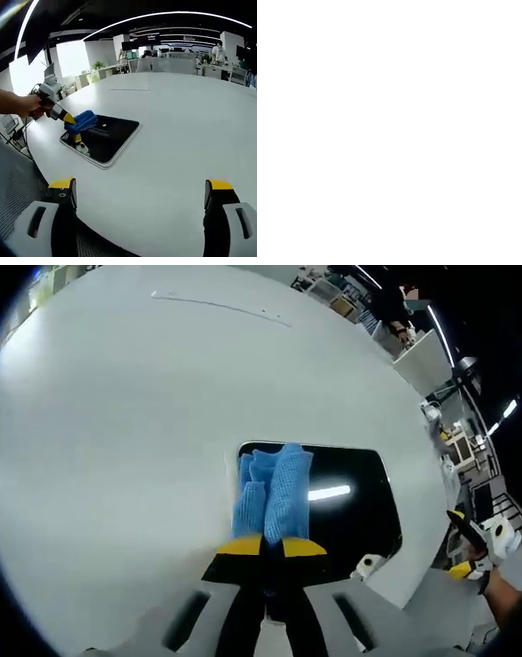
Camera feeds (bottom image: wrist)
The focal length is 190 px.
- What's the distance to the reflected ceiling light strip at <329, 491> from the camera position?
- Approximately 18.6 cm
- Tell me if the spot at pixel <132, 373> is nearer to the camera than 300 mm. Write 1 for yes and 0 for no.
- 1
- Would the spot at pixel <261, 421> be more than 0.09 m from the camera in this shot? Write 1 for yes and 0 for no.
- 1
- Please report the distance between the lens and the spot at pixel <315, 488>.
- Approximately 18.0 cm
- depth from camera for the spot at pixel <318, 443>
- Approximately 21.3 cm
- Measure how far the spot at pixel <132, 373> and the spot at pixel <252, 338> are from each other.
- Approximately 19.3 cm
